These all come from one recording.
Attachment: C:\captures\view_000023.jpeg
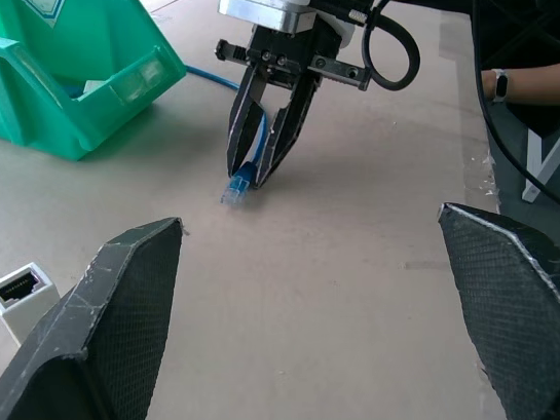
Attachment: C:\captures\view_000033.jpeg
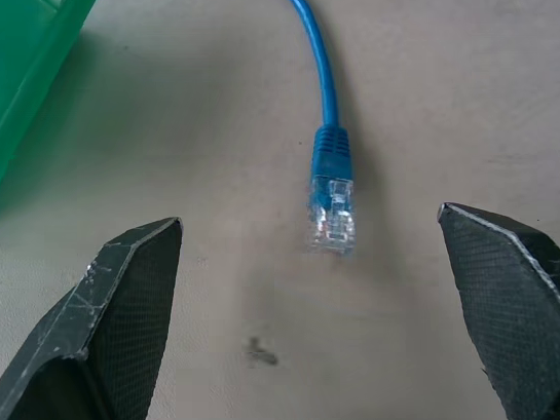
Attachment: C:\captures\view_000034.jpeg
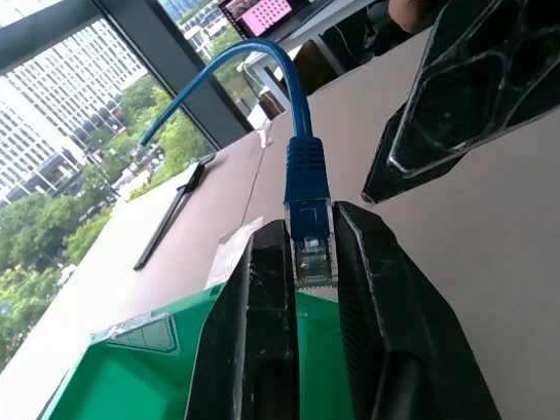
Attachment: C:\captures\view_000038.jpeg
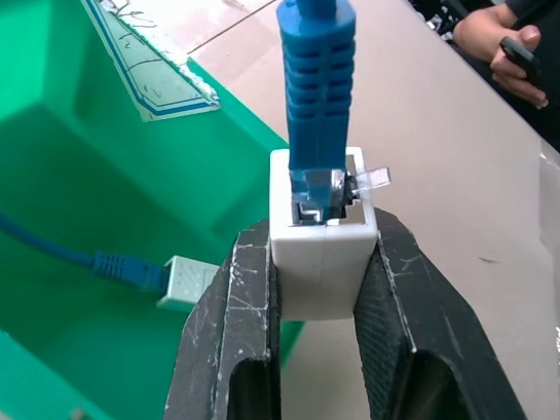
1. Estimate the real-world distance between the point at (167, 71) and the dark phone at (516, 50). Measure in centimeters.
approx. 68.1cm
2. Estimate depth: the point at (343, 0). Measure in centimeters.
approx. 6.0cm
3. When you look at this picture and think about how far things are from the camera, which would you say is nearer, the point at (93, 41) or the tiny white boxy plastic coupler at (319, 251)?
the tiny white boxy plastic coupler at (319, 251)
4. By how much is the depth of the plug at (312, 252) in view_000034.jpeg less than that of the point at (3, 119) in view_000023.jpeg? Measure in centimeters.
16.2cm
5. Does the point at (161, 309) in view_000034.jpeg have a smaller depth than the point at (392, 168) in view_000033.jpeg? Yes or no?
no
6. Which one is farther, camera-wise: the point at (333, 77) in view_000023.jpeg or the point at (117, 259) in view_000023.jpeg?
the point at (333, 77) in view_000023.jpeg
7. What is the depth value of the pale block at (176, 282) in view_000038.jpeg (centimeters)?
approx. 18.1cm
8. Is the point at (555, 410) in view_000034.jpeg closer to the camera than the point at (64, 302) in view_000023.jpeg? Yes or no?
no
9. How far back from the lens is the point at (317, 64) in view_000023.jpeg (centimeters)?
approx. 23.9cm
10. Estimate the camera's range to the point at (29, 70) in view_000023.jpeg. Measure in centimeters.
approx. 22.4cm
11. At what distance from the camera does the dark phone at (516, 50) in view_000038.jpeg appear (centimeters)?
approx. 66.1cm
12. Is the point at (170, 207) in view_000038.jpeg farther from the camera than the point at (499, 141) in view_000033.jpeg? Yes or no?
yes
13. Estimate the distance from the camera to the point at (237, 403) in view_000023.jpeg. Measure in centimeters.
approx. 15.8cm
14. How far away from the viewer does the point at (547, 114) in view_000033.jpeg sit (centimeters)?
approx. 13.8cm
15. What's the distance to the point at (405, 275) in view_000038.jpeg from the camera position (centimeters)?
approx. 6.7cm
